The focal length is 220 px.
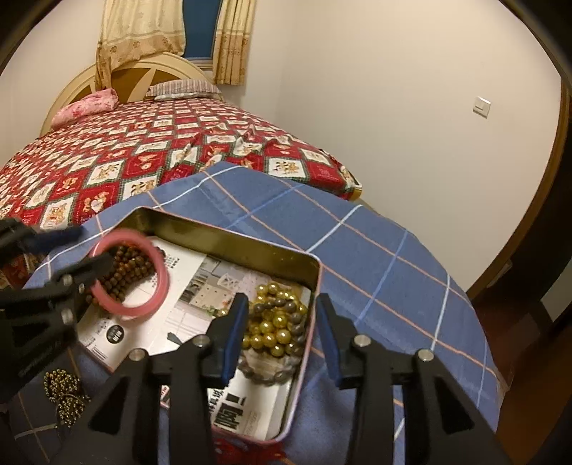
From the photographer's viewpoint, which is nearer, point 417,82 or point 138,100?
point 417,82

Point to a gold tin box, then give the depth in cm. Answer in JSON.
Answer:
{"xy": [227, 235], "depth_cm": 19.7}

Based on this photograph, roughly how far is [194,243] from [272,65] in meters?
2.510

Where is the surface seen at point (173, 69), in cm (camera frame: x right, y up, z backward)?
(-97.5, 161.2, -136.8)

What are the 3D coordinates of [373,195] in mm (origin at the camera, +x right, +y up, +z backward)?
(653, 337, -1392)

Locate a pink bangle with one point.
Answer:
(132, 275)

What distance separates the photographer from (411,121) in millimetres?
962

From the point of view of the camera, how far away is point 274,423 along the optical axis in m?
0.113

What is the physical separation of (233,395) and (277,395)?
0.032 metres

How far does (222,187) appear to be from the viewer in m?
0.305

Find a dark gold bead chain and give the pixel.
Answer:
(64, 393)

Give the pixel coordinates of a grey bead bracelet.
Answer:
(268, 374)

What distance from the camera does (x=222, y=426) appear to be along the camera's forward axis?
0.105 m

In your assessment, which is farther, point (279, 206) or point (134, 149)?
point (134, 149)

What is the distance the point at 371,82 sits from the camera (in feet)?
3.551

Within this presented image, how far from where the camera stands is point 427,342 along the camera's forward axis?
179mm

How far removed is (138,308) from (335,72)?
190.5 cm

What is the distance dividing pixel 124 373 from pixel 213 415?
0.094 meters

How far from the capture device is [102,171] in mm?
326

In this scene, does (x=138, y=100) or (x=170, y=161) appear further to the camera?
(x=138, y=100)

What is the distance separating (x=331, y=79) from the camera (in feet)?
4.492
